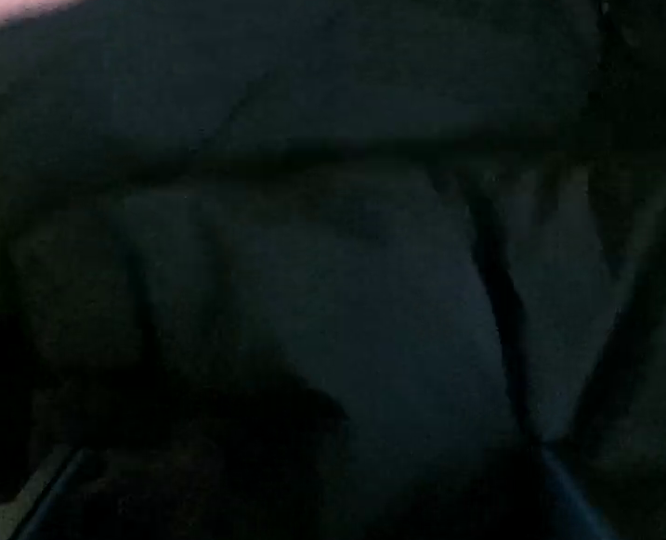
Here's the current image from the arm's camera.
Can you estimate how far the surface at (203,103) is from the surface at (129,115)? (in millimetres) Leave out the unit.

24

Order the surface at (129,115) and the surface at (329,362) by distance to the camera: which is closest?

surface at (329,362)

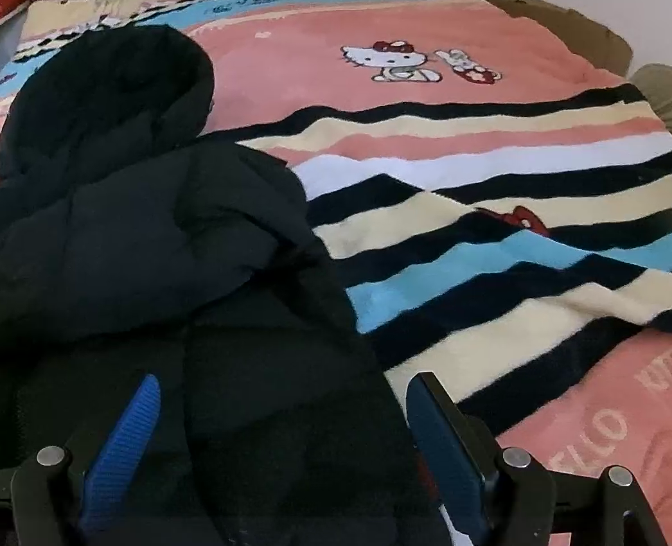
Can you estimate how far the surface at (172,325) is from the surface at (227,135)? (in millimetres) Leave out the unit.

316

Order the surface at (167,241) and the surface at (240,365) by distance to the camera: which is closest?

surface at (240,365)

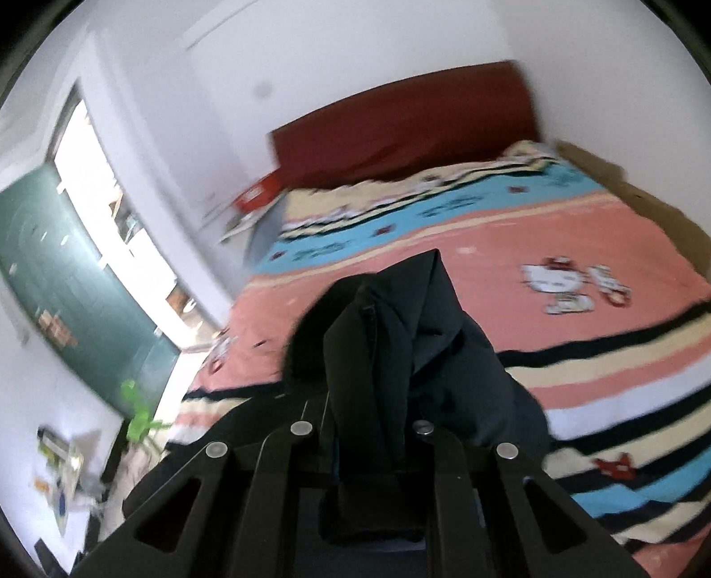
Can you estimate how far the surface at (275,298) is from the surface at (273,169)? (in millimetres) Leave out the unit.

1099

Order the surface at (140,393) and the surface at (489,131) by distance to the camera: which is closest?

surface at (489,131)

